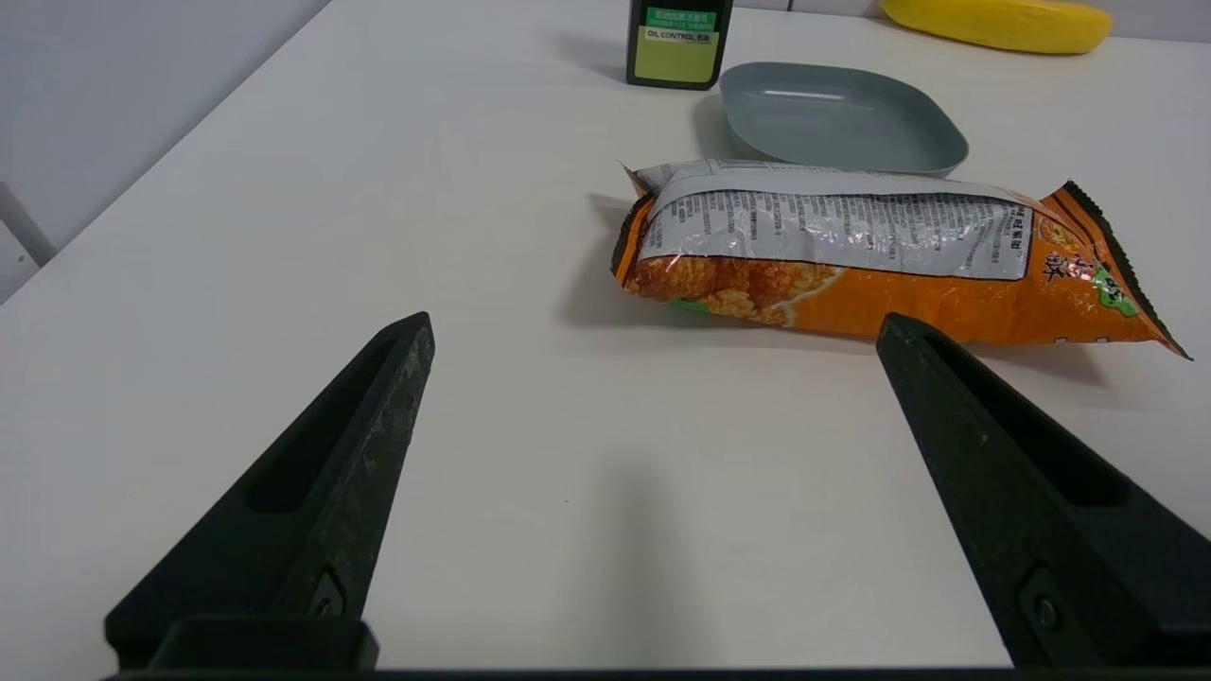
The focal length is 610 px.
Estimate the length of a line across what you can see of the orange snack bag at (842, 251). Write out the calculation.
Real size ~ 21.1 cm
Endpoints: (617, 237), (1133, 270)
Size in pixels = sqrt((1133 - 617)**2 + (270 - 237)**2) = 517 px
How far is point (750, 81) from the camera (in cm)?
39.0
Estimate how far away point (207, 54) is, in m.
0.37
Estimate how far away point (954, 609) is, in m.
0.18
